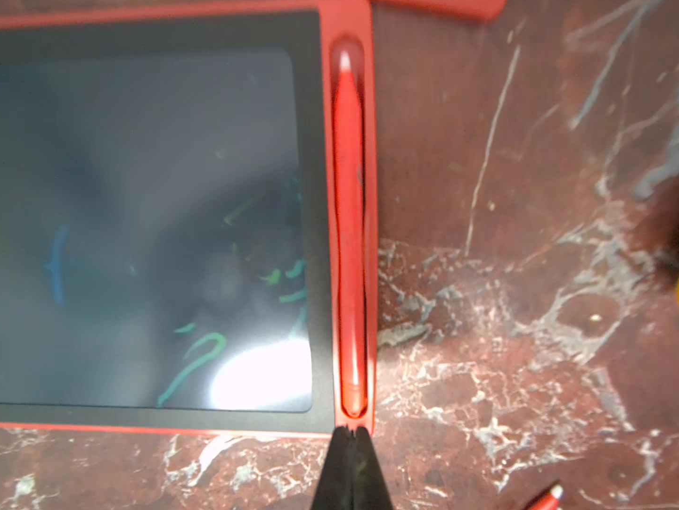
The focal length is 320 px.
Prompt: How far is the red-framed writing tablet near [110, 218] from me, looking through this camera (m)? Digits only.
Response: 0.116

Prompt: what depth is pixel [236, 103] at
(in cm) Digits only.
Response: 10.3

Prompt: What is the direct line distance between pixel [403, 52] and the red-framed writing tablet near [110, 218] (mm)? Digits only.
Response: 113

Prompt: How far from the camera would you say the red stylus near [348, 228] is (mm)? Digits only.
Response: 107

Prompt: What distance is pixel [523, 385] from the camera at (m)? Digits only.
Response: 0.119

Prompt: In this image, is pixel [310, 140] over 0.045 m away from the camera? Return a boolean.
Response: true

